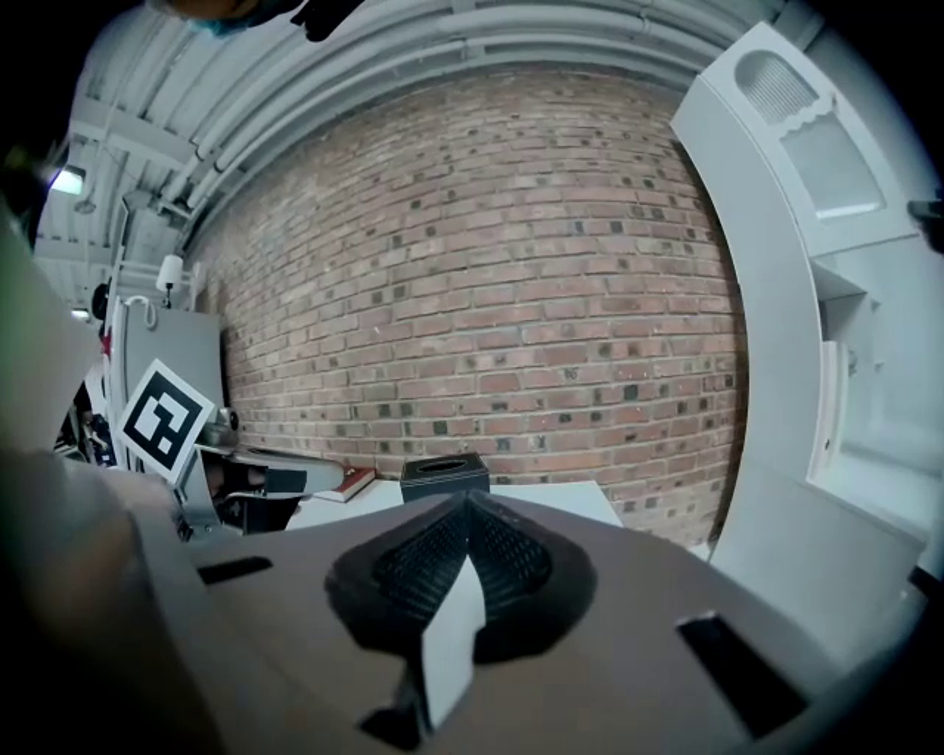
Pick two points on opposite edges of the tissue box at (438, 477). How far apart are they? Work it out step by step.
Physical size ~ 19.8 cm
Endpoints: (399, 482), (487, 471)
Apparent size = sqrt((487 - 399)**2 + (482 - 471)**2) = 89 px
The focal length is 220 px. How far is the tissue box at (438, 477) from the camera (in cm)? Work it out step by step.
Depth = focal length * physical size / apparent size = 220 * 19.8 / 89 = 48.9 cm
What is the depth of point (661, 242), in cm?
47.3
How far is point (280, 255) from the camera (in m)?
0.702
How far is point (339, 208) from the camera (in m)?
0.639
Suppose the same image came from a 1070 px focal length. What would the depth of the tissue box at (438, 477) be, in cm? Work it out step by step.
Depth = focal length * physical size / apparent size = 1070 * 19.8 / 89 = 238.0 cm
